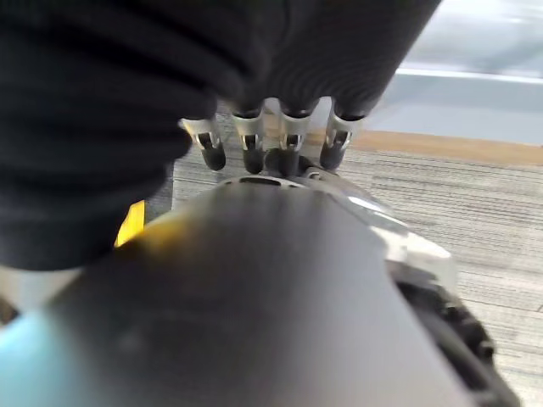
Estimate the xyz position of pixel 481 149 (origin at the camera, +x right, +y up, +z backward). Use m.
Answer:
(0.416, 0.126, -0.496)

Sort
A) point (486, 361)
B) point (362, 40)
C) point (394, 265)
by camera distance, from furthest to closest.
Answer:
point (394, 265)
point (486, 361)
point (362, 40)

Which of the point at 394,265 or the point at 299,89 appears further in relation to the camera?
the point at 394,265

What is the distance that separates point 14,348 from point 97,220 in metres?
0.034

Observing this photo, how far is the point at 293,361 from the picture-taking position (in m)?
0.069

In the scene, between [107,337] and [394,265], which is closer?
[107,337]

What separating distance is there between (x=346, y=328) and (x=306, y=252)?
0.030 m

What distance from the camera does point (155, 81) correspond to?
6.1 cm

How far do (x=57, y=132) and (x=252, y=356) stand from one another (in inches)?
2.67

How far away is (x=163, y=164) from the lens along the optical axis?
0.070 meters

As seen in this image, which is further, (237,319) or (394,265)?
(394,265)

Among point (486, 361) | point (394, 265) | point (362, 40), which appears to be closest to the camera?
point (362, 40)

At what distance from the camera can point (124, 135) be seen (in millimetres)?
67

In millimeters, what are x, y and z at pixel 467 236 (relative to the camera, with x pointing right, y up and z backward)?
(420, -39, -537)

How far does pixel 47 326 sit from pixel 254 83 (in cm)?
8.8

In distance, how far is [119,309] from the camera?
0.234ft

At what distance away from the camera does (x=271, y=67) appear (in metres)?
0.071

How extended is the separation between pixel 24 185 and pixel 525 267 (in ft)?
2.468

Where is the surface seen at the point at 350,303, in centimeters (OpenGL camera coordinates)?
(3.8, -3.6, -10.9)

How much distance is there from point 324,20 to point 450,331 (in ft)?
0.437

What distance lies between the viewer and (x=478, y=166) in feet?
1.657

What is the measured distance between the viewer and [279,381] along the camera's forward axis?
0.059 m

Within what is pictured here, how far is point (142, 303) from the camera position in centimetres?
7.4
